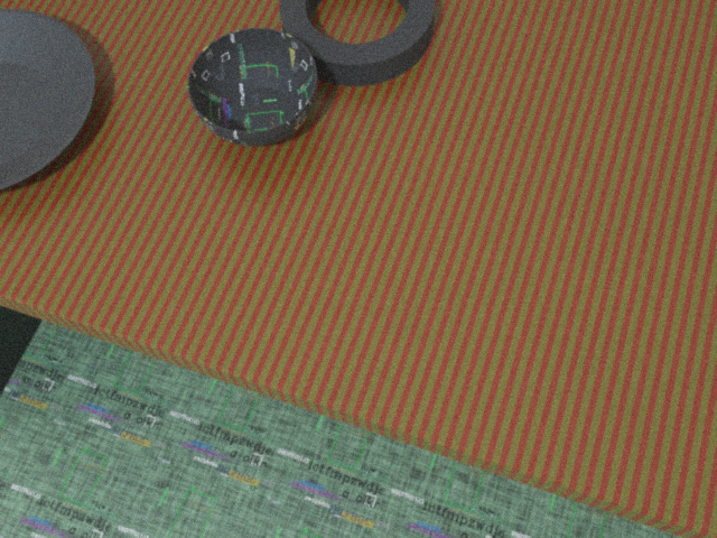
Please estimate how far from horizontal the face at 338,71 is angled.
90°
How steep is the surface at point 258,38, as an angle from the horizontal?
82°
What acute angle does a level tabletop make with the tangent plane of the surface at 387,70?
90°
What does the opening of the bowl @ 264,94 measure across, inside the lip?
0.086 m
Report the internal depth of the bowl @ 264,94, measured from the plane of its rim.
0.039 m
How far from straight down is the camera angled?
25°
